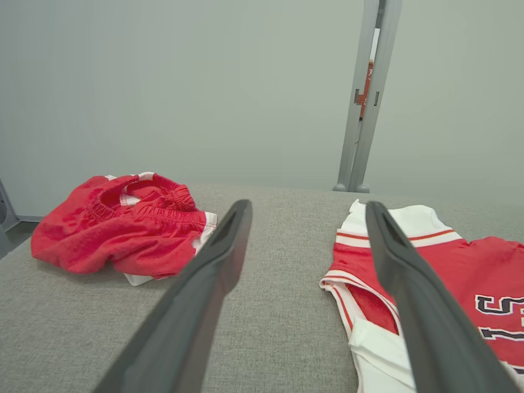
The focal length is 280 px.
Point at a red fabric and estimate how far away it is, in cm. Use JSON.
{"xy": [94, 231], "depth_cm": 25.3}
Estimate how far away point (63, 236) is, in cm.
27.4
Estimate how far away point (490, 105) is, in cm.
70.3
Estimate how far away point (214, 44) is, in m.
0.615
